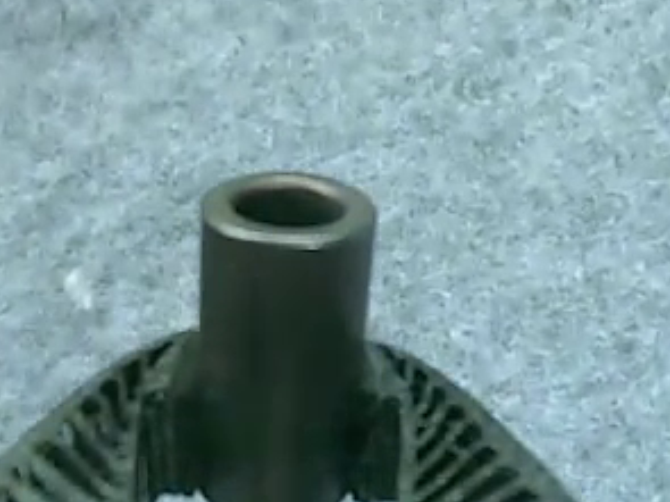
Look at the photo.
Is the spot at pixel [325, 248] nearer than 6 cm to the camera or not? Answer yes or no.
no
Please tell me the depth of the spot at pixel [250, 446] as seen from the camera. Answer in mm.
roughly 112 mm
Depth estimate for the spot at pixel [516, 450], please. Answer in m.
roughly 0.104 m
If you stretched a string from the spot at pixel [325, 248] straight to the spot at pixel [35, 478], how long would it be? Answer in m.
roughly 0.035 m
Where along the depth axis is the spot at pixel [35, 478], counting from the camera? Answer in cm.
roughly 9.8 cm
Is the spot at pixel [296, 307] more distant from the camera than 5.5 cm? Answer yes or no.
yes
